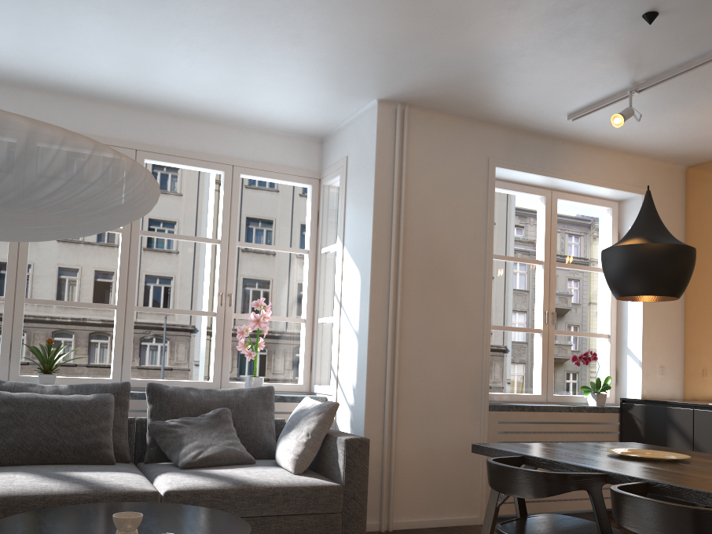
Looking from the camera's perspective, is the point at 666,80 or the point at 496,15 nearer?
the point at 496,15

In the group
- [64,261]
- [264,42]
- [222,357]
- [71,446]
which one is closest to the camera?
[71,446]

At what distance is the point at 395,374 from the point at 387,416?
0.89 ft

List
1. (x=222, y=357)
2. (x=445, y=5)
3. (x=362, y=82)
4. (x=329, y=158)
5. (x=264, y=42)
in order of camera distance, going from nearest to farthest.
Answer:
(x=445, y=5), (x=264, y=42), (x=362, y=82), (x=222, y=357), (x=329, y=158)

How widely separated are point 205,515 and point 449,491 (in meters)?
2.49

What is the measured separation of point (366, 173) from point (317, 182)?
2.72 ft

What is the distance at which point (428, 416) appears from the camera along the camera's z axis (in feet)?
14.9

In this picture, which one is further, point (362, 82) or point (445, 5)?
point (362, 82)

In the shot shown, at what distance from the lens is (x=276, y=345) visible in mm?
54200

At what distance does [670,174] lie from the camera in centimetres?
576

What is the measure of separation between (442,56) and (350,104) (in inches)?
36.1

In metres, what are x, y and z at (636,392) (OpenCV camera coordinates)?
(2.20, 0.98, 5.40)

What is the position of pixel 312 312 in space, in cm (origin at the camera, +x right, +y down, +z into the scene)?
(-33, 35, 530)

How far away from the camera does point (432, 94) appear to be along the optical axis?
14.9 feet

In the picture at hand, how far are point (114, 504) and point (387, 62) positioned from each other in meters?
2.80

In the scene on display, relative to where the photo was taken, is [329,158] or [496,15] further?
[329,158]

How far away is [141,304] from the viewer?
56.2 metres

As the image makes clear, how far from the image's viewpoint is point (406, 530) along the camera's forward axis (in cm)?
436

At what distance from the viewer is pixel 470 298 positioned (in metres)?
4.80

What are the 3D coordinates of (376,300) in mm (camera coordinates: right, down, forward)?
(134, 217, 4489)

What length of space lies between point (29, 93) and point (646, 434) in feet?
16.0

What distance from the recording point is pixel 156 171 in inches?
2277

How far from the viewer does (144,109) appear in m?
4.95
